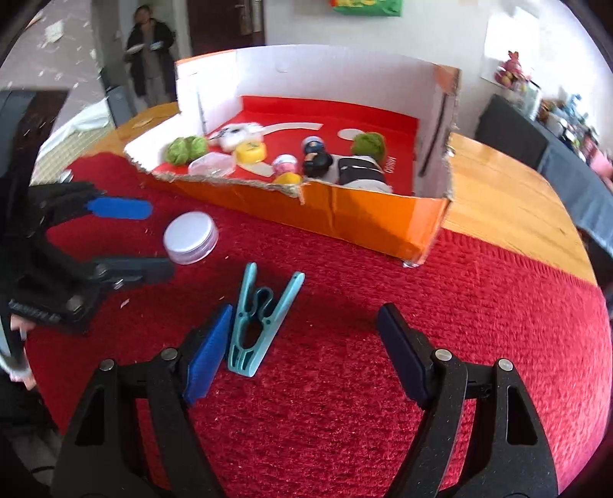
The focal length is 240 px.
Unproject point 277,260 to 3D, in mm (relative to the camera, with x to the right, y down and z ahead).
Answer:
(-16, 10, 145)

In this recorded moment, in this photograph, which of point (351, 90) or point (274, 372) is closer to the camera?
point (274, 372)

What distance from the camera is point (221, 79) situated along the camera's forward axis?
10.01 inches

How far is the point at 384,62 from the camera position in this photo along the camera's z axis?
8.02 inches

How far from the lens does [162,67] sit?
150.4 cm

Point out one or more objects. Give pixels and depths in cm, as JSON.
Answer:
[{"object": "cardboard box", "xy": [345, 214], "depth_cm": 11.8}]

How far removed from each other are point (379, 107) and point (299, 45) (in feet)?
0.437

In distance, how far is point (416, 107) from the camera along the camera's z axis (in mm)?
225

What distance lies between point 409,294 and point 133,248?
200mm

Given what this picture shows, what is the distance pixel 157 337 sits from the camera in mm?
110

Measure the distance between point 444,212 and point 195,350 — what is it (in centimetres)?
12.6

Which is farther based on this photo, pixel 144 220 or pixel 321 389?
pixel 144 220

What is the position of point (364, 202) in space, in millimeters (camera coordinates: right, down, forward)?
(27, -19, 105)

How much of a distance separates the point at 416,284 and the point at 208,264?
13.1 centimetres

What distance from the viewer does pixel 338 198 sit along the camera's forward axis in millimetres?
108

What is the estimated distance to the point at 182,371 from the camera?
2.48 inches

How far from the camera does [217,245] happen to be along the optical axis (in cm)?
15.3

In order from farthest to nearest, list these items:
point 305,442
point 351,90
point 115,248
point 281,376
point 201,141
point 351,90 > point 201,141 > point 115,248 > point 281,376 > point 305,442
